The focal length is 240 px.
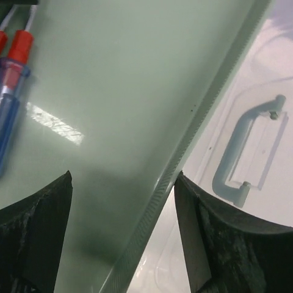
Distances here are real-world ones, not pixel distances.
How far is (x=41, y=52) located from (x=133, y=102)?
7.3cm

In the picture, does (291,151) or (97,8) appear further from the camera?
(291,151)

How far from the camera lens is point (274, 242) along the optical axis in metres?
0.047

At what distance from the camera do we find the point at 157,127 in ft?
0.601

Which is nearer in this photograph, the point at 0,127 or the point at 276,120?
the point at 0,127

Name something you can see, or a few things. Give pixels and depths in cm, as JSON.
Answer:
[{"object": "pale handle", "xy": [231, 151], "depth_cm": 28.4}]

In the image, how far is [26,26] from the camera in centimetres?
15.7

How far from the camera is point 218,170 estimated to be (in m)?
0.277

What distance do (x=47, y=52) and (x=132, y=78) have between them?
0.063 metres

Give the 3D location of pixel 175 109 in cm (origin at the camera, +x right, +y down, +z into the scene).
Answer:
(2.2, -2.9, 18.8)

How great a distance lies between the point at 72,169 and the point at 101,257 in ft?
0.217

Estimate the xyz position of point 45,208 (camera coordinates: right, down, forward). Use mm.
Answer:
(-44, 27, 102)

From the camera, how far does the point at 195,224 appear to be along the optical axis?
0.100m

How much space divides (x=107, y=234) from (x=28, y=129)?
9.2 cm

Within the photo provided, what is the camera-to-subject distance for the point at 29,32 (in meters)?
0.161

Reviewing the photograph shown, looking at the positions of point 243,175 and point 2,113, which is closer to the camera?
point 2,113

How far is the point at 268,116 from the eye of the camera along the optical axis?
0.301 metres

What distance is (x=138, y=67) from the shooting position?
0.182m
